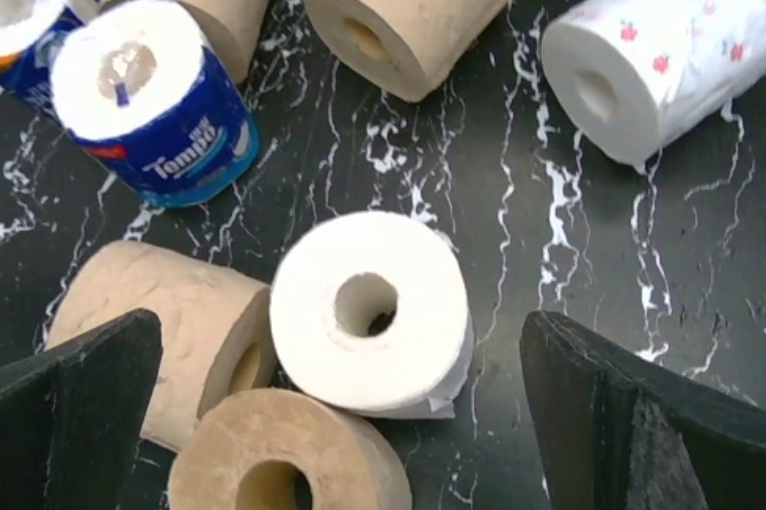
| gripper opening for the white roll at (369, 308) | 10.8 cm |
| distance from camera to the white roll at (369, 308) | 37.1 cm |
